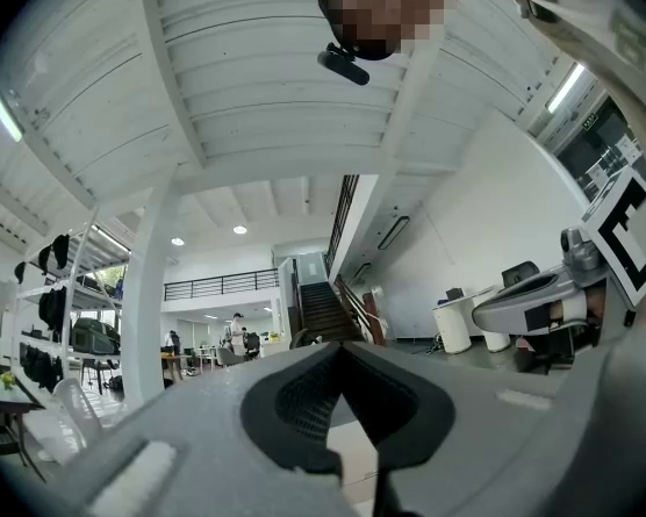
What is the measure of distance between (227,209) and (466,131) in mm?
6936

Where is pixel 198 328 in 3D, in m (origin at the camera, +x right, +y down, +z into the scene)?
(-4.583, 2.536, 5.498)

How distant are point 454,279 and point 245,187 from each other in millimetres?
6403

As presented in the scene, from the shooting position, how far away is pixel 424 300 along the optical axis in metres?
3.23

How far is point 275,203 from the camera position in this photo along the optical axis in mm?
6733

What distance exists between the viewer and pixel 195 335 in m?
5.35

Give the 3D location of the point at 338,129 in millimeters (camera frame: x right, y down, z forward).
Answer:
(140, -1306, 1525)

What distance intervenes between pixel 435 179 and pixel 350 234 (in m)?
1.79

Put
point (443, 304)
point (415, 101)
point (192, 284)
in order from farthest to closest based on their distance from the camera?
point (192, 284) > point (443, 304) > point (415, 101)

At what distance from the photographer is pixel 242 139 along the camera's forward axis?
4.795 feet

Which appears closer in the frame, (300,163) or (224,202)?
(300,163)

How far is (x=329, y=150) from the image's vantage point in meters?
1.65

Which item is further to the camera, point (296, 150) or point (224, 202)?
point (224, 202)

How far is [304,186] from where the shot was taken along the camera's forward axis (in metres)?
6.06

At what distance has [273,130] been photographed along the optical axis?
1443 millimetres

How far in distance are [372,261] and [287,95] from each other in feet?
15.99

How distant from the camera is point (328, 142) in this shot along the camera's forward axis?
1652 millimetres

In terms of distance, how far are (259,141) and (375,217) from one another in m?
2.36

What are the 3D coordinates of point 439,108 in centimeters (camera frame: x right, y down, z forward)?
(120.4, -159.8, 126.3)

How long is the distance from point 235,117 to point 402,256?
12.738ft

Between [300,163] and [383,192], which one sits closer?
[300,163]

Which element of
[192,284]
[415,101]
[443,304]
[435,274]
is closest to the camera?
[415,101]

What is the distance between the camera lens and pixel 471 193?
184.2cm
